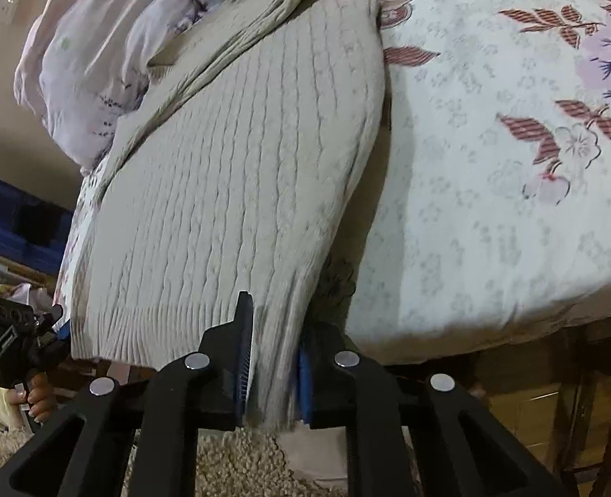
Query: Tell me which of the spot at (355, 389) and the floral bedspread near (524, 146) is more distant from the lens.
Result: The floral bedspread near (524, 146)
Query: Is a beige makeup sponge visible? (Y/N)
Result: N
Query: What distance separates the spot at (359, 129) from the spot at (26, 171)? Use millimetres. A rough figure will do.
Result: 1205 millimetres
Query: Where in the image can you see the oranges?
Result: Not found
